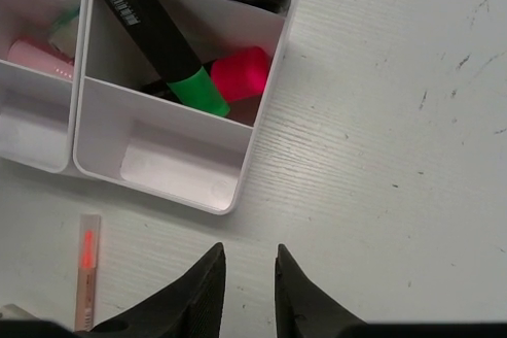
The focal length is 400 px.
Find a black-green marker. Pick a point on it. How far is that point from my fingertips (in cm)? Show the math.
Where the fingertips would meet: pixel (249, 252), depth ≈ 14.9 cm
Black-green marker: pixel (148, 38), depth ≈ 19.8 cm
Forward = object depth - fingertip depth = 19.8 - 14.9 = 4.9 cm
Right of the fingertips ≈ -5.2 cm
Down from the fingertips ≈ -10.0 cm
Straight-line distance = √(forward² + right² + down²) = √(4.9² + (-5.2)² + (-10.0)²) = 12.3 cm
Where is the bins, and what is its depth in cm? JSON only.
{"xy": [158, 166], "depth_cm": 29.4}
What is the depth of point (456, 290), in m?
0.30
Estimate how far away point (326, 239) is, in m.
0.30
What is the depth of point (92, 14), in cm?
19.5
